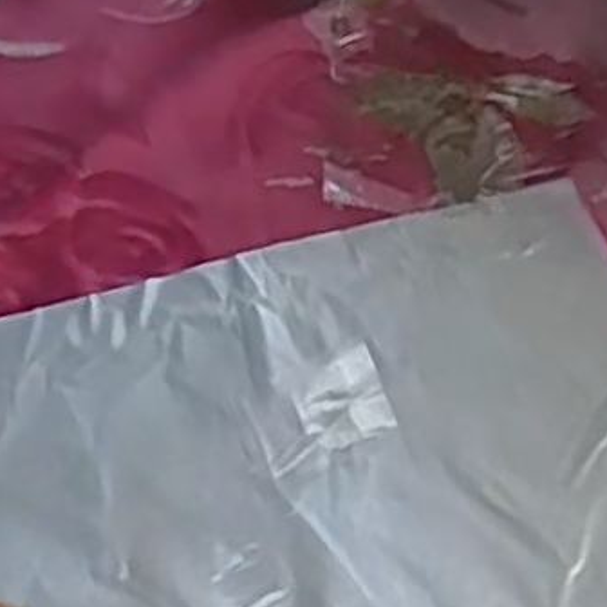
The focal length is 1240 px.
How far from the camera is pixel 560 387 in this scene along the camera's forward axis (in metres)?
0.485

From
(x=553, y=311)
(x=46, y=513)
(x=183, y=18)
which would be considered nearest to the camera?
(x=46, y=513)

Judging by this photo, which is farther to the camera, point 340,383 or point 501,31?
point 501,31

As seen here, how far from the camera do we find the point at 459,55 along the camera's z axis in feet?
2.021

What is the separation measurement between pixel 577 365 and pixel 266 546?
14.8 cm

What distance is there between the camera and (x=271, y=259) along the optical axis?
51.1 cm

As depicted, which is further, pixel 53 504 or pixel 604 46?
pixel 604 46

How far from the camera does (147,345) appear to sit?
0.483 metres

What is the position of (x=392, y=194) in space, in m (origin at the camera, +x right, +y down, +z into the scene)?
(0.040, -0.049, 0.547)

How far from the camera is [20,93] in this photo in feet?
1.893

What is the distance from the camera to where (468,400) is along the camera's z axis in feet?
1.564

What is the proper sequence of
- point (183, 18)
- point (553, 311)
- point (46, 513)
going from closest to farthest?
1. point (46, 513)
2. point (553, 311)
3. point (183, 18)

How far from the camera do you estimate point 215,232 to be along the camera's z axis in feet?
1.739

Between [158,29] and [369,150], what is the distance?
13.0cm

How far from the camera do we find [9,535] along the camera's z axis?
429mm

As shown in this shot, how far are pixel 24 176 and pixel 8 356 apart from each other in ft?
0.336

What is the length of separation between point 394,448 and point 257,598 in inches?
3.14

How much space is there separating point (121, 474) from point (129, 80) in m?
0.213

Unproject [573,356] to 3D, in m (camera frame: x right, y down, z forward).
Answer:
(0.107, 0.021, 0.494)

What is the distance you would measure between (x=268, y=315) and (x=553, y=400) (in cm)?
11.6

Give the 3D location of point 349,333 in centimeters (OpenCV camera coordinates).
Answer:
(1.8, 1.1, 48.6)

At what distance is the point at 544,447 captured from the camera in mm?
465

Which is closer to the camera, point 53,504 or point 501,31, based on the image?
point 53,504
